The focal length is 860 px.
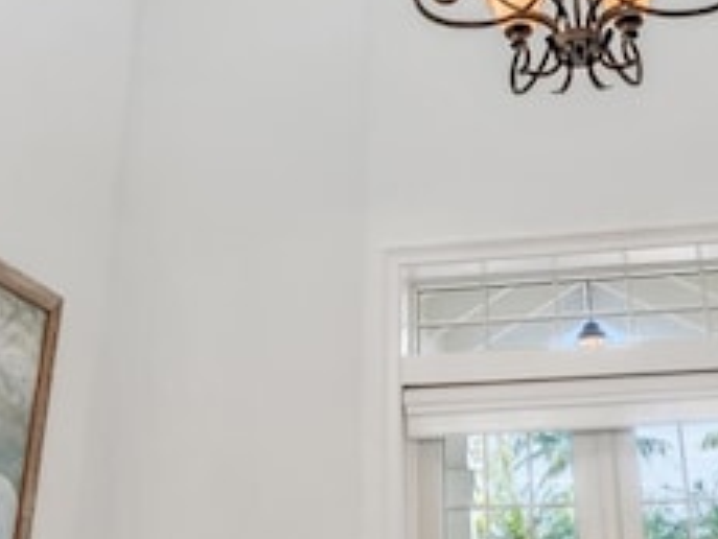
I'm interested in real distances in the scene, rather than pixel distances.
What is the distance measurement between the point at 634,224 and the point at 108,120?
2.06m

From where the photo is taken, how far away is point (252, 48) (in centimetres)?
364

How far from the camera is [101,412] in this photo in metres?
3.01

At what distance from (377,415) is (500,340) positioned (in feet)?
1.99

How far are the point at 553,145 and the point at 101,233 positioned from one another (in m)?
1.84

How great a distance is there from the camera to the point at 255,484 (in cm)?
311

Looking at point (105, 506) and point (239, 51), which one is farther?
point (239, 51)

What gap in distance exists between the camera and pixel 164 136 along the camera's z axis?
3358mm

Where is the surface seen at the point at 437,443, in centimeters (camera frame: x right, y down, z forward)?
(33, 70, 347)

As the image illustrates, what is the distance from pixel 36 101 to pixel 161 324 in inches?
33.9

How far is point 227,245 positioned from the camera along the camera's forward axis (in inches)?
131

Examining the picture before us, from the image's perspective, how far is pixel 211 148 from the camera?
3417mm

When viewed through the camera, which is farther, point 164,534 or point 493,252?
point 493,252

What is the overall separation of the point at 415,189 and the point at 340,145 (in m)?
0.37

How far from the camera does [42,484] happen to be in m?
2.74

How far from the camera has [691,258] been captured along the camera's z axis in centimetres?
343

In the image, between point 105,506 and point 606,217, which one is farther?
point 606,217

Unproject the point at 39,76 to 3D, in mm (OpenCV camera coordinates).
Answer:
(-1018, -622, 2868)

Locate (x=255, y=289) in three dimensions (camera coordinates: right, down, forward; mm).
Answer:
(-383, 77, 3335)

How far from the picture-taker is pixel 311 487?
318cm

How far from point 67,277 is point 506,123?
1.88m
